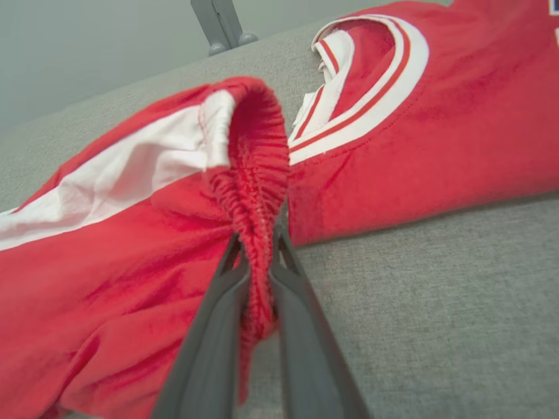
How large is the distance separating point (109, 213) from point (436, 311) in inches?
6.60

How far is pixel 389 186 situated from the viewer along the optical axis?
5.20 inches

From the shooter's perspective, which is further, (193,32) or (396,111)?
(193,32)

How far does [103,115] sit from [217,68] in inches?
4.97

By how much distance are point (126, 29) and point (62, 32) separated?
0.127 meters

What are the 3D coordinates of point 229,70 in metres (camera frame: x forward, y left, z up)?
(0.259, 0.046, 0.127)

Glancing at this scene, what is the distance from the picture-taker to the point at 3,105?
1.993 feet

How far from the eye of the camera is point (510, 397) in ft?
0.352

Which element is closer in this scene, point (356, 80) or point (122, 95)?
point (356, 80)

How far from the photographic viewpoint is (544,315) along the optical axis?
11.7 centimetres

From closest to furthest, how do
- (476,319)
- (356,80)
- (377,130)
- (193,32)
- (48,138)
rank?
(476,319) < (377,130) < (356,80) < (48,138) < (193,32)

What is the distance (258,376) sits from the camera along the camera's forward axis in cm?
12.6

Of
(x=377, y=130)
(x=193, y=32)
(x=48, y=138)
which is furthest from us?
(x=193, y=32)

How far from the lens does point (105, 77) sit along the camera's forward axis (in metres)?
0.577

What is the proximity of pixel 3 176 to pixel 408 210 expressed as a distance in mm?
366

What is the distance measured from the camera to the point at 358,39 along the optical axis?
0.192 meters

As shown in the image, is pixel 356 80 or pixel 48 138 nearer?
pixel 356 80

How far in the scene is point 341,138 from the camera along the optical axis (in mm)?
149

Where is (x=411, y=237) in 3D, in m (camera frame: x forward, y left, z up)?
(0.140, -0.061, -0.013)

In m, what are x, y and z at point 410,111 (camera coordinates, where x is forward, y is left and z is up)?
(0.145, -0.063, 0.048)

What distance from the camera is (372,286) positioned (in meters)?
0.134

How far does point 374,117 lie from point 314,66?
0.342 feet

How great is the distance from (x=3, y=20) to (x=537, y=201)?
2.579 feet
